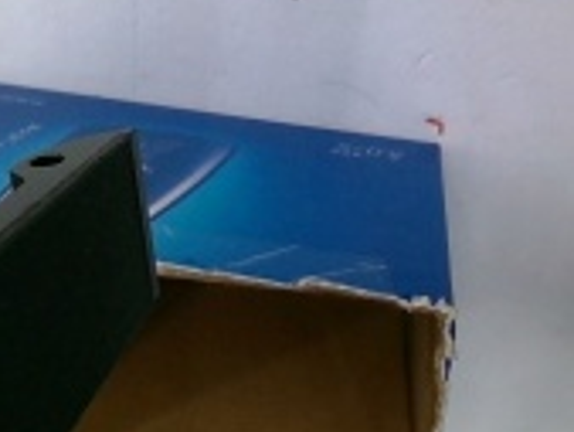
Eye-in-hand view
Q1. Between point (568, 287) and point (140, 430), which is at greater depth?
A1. point (568, 287)

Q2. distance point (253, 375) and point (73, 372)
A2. approximately 26.6 cm

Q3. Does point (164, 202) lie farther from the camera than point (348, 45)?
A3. no

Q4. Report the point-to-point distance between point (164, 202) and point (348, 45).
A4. approximately 13.5 cm

